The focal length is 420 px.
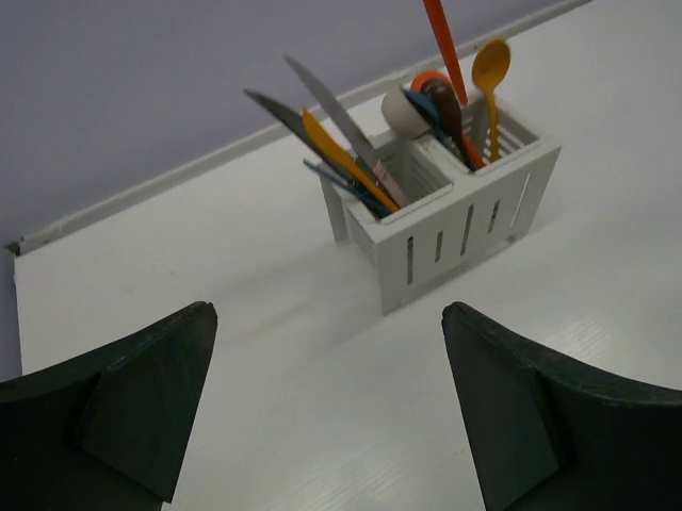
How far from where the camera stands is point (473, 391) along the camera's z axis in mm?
115

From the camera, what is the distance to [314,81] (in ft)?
1.115

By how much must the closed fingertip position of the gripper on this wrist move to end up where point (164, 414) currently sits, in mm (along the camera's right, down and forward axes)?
(-41, 24, -42)

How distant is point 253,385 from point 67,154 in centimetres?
38.1

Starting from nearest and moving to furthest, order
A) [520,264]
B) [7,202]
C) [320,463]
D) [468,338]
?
[468,338], [320,463], [520,264], [7,202]

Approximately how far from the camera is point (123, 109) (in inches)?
20.14

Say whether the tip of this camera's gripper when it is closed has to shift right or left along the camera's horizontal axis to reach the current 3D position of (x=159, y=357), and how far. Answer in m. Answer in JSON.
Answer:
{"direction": "left", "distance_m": 0.041}

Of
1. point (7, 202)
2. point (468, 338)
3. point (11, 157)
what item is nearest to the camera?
point (468, 338)

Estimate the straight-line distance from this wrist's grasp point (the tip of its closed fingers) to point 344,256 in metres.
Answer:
0.328

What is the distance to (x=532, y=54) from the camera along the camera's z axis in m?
0.631

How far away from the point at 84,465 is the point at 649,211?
0.553 meters

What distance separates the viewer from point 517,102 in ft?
1.898

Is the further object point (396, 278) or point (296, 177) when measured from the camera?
point (296, 177)

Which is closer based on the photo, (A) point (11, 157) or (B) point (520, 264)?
(B) point (520, 264)

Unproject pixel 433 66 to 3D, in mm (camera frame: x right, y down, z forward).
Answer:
(141, -309, 655)

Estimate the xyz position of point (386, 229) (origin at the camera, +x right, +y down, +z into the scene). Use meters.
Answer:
(0.033, -0.025, 0.330)

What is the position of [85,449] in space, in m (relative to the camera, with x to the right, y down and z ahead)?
(-0.047, 0.035, 0.076)

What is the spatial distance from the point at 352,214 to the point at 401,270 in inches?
2.75

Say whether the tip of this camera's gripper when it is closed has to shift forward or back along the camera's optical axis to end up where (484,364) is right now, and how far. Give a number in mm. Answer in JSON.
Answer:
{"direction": "back", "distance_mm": 43}

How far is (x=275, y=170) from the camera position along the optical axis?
56.3cm

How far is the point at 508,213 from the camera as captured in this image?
40.0 centimetres

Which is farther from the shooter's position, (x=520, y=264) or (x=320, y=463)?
(x=520, y=264)

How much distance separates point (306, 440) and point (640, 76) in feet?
2.129

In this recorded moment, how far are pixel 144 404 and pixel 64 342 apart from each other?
453mm

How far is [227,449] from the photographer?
38.0 centimetres

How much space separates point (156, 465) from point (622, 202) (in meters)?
0.529

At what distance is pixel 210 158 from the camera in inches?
23.74
